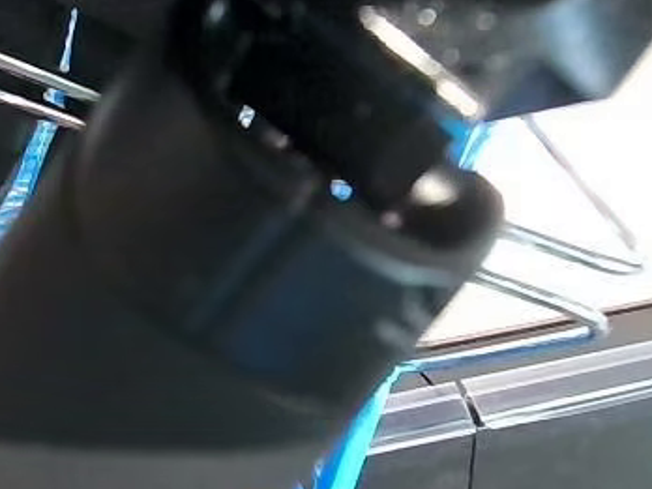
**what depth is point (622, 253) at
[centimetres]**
66.8 centimetres

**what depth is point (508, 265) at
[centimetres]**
61.0 centimetres

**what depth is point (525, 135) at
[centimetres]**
57.5 centimetres

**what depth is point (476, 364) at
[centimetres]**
58.9 centimetres

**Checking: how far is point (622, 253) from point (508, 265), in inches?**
5.6 inches

